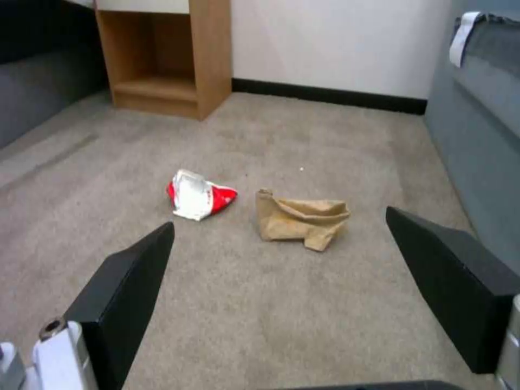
Looking at this picture, how long is the red-and-white wrapper near (197, 195)? It comes to about 13.5 centimetres.
Give me the depth of the paper bag near (300, 219). It's about 53.2 centimetres away.
